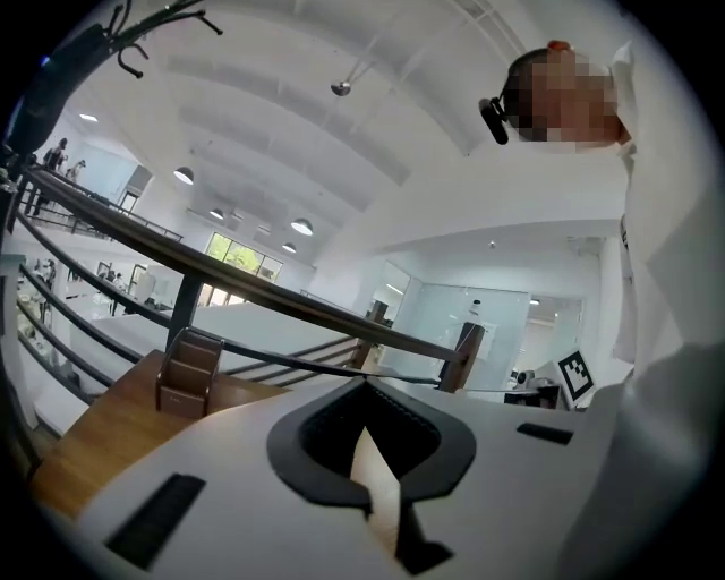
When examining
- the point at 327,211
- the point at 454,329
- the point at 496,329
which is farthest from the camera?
the point at 327,211

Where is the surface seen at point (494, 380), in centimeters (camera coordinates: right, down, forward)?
(223.4, 149.7, 227.5)

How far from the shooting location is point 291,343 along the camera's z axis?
2018 millimetres

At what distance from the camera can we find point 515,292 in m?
2.471

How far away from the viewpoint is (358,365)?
2413 millimetres

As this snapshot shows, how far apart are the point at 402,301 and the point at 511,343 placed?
253.2cm

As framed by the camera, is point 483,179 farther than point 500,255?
No

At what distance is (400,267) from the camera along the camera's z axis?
4124mm

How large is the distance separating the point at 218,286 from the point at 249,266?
20.811 feet

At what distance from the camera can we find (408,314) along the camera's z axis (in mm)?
4257

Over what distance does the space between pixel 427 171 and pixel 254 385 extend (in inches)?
137.49

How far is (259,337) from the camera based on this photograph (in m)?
1.830

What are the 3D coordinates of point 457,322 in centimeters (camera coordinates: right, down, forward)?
(196.1, 63.6, 324.5)

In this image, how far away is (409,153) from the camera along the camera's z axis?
2.460 meters

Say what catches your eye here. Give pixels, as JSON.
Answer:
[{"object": "rack", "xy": [190, 370]}]

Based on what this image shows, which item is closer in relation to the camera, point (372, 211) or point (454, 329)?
point (454, 329)

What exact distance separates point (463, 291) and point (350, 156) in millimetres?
3633

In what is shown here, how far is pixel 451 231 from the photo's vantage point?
1705 mm
